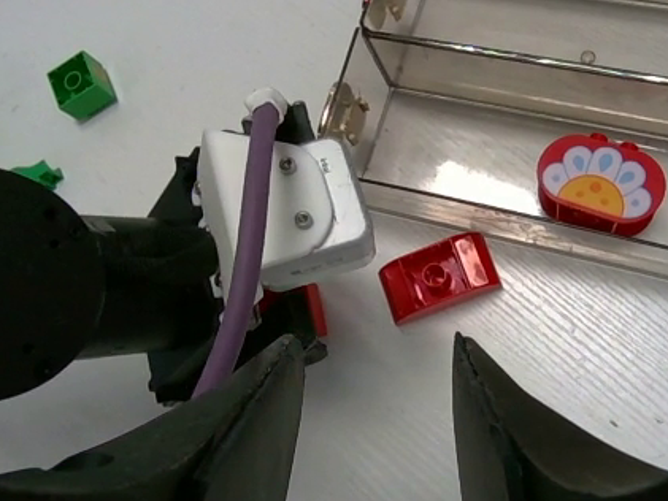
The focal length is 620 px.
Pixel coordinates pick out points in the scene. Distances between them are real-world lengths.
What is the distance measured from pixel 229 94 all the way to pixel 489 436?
0.378 metres

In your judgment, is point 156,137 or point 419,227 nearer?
point 419,227

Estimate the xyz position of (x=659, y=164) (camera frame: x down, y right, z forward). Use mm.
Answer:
(-43, 160, 291)

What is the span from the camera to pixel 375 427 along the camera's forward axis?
341 mm

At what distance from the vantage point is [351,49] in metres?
0.329

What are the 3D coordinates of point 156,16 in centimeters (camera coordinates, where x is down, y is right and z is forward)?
(-16.6, -12.5, 46.6)

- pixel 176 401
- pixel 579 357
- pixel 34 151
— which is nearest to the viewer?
pixel 176 401

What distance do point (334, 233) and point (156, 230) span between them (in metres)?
0.085

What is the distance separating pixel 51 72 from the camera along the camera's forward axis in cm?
45.5

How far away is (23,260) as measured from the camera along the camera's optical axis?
0.162 meters

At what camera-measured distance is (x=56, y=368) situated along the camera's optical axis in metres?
0.168

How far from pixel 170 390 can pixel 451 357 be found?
147 millimetres

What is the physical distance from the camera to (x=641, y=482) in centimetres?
6.1

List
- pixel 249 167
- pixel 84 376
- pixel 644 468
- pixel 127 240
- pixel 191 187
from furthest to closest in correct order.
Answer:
pixel 84 376 > pixel 191 187 > pixel 127 240 > pixel 249 167 > pixel 644 468

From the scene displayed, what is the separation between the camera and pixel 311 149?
0.209 m

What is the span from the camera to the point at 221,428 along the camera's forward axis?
0.091 meters

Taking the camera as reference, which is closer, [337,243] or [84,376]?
[337,243]

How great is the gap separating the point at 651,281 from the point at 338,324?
174 mm

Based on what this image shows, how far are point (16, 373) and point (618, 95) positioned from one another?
0.285 m

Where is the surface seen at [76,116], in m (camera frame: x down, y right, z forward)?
(-0.093, -0.177, 0.457)

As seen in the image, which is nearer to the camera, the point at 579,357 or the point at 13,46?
the point at 579,357

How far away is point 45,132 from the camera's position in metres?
0.475

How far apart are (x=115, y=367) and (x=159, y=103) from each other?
0.180m
